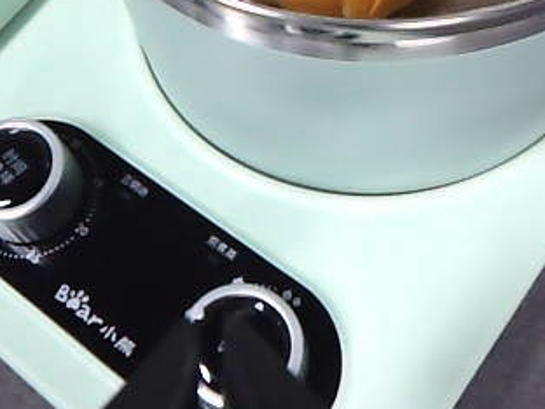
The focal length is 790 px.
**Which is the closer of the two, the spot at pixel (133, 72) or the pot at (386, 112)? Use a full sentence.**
Of the spot at pixel (133, 72) and the pot at (386, 112), nearest the camera position is the pot at (386, 112).

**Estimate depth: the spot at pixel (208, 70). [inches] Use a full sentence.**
The distance from the camera to the spot at pixel (208, 70) is 7.7 inches.

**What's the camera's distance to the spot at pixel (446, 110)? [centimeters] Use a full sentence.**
Seen from the camera, the spot at pixel (446, 110) lies at a depth of 18.9 centimeters.

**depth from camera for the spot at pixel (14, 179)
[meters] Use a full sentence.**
The depth of the spot at pixel (14, 179) is 0.223 meters.

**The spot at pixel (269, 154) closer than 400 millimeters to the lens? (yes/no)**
yes

